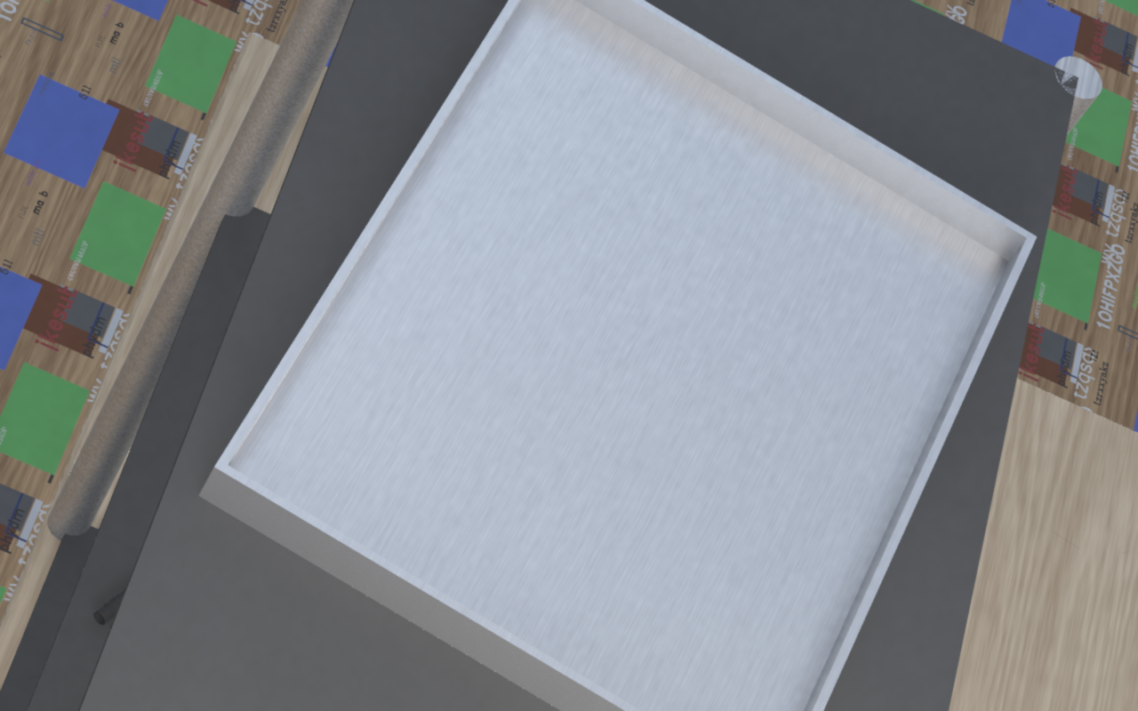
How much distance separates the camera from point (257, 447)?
129.8 centimetres

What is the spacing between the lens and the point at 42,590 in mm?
1924

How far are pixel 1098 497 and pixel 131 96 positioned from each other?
1200 millimetres

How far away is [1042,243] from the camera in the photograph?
1494mm

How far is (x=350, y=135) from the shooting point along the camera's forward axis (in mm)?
1394

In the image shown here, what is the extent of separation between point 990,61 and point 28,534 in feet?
4.925

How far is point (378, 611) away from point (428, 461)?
6.5cm

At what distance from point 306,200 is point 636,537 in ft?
0.568

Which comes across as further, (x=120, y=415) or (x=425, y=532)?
(x=120, y=415)

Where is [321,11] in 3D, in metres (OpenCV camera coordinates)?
(-0.106, -0.147, 1.612)

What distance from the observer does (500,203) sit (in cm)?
139.9

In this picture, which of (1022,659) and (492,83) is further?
(1022,659)

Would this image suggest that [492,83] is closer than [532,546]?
No

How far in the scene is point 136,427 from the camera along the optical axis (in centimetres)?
187.2

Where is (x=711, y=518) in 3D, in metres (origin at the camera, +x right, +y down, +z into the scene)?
(0.051, 0.059, 1.352)

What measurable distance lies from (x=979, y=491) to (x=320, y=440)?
0.261 metres

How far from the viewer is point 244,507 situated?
127.6cm

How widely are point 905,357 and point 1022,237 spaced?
0.252ft

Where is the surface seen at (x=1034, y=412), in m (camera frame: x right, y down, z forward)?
(0.278, 0.034, 2.251)

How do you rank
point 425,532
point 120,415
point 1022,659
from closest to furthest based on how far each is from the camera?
point 425,532, point 120,415, point 1022,659

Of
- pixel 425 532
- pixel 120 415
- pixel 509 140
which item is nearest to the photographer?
pixel 425 532

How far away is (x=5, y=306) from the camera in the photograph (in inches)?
118.40

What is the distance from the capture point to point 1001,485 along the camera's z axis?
220.9 centimetres
